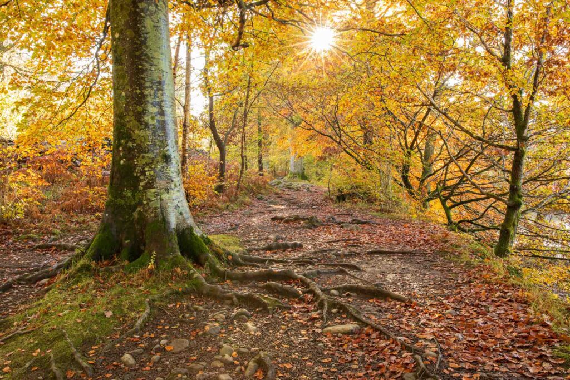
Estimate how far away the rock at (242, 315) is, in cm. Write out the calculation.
Edge pixels: (231, 315), (251, 316)
Physical size ≈ 27.4 cm
Apparent size = √((251 - 231)² + (316 - 315)²) = 20 px
Focal length ≈ 310 px
Distance from the camera = focal length × physical size / apparent size = 310 × 27.4 / 20 = 424.7 cm
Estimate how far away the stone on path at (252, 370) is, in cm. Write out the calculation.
Edge pixels: (256, 360), (245, 377)
Physical size ≈ 20.4 cm
Apparent size = √((256 - 245)² + (377 - 360)²) = 20 px
Distance from the camera = focal length × physical size / apparent size = 310 × 20.4 / 20 = 316.2 cm
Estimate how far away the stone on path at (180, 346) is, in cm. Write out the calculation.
Edge pixels: (169, 345), (189, 345)
Physical size ≈ 23.1 cm
Apparent size = 189 - 169 = 20 px
Distance from the camera = focal length × physical size / apparent size = 310 × 23.1 / 20 = 358.1 cm
